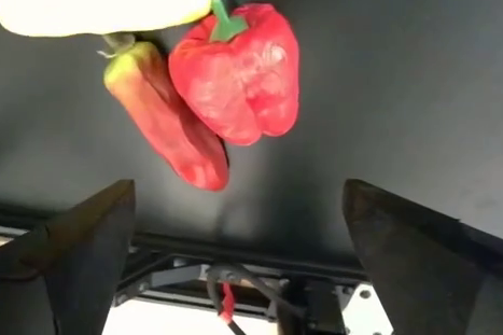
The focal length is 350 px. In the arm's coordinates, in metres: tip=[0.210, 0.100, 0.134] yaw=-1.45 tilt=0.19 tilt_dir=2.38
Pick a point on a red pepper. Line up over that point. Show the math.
Red pepper: pixel (234, 56)
Spot straight below the gripper: (258, 102)
Gap right in the image ≈ -0.013 m
Gap up in the image ≈ 0.024 m
Image right, in the arm's axes = (cos(yaw), sin(yaw)) = (cos(-1.45), sin(-1.45)) = (0.121, -0.993)
Image up, in the arm's axes = (-sin(yaw), cos(yaw)) = (0.993, 0.121)
Move = gap right * image right + gap up * image up = -0.013 * (0.121, -0.993) + 0.024 * (0.993, 0.121) = (0.022, 0.016) m
Target = tip + move = (0.210, 0.100) + (0.022, 0.016) = (0.232, 0.116) m
Length of the move = sqrt(0.022^2 + 0.016^2) = 0.027 m
Lined up before moving (within 0.02 m)? 0.027 >= 0.02, so no
